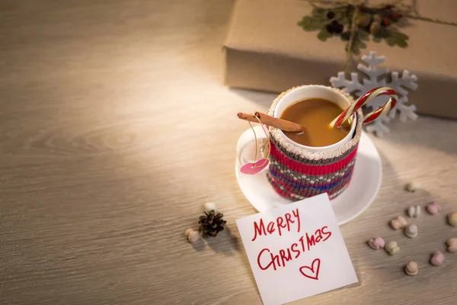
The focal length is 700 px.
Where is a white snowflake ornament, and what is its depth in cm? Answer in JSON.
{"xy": [379, 82], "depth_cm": 72.8}
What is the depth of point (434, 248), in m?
0.684
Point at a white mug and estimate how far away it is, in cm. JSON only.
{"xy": [278, 110], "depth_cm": 65.0}
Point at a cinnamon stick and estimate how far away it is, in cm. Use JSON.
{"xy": [273, 122], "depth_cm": 61.4}
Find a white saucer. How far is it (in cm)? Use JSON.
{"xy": [342, 202], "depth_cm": 69.4}
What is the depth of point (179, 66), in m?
0.812
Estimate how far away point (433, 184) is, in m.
0.723
